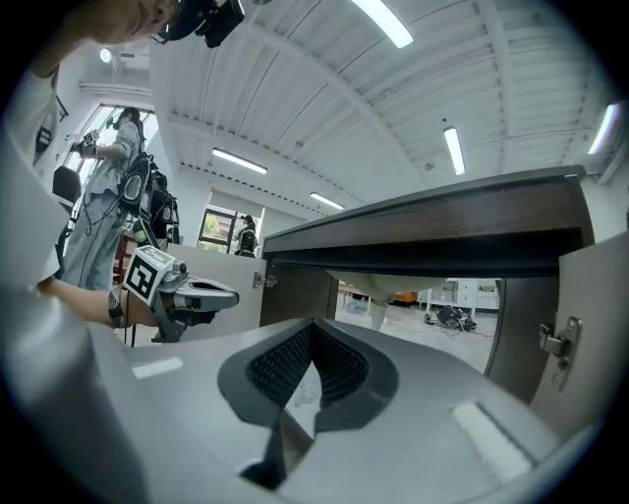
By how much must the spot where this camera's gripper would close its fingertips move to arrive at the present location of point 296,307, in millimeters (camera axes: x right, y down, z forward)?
(-81, 237, 561)

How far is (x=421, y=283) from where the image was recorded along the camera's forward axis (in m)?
0.300

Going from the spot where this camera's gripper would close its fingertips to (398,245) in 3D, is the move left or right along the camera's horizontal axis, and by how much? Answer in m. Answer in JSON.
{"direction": "right", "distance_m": 0.122}

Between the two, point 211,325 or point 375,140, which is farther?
point 375,140

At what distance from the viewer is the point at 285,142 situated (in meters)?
2.481

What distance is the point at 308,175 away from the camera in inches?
128.54

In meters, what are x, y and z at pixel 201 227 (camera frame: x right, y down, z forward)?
(-3.267, -0.526, 3.682)

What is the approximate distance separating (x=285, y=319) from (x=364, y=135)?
282.5 cm

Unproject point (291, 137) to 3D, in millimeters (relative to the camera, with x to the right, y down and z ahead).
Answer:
(-431, -1987, 2350)

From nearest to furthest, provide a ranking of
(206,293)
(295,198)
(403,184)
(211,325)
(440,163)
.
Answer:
(206,293), (211,325), (440,163), (403,184), (295,198)

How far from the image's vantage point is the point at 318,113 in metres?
1.824

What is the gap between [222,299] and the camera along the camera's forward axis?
0.220m

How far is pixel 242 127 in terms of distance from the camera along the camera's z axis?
209.4 cm

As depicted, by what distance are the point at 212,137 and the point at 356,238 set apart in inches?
130.40

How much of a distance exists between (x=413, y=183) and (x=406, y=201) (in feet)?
13.028

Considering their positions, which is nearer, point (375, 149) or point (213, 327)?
point (213, 327)

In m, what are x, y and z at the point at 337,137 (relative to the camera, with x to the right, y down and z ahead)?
(0.395, -1.901, 2.249)

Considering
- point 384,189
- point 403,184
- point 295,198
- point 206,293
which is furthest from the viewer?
point 295,198

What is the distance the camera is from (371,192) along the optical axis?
12.682 feet

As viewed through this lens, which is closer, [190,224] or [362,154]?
[362,154]

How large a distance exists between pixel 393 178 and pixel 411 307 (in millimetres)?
2980

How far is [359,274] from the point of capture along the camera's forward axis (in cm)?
35.0

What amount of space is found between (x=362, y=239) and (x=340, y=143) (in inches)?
112.65

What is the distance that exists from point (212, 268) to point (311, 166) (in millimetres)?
3305

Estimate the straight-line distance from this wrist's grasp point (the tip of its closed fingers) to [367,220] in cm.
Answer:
18.2

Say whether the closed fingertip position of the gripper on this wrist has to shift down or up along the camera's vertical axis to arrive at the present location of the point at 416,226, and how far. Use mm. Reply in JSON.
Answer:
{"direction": "up", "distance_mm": 77}

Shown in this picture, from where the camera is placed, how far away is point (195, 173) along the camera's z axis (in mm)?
3352
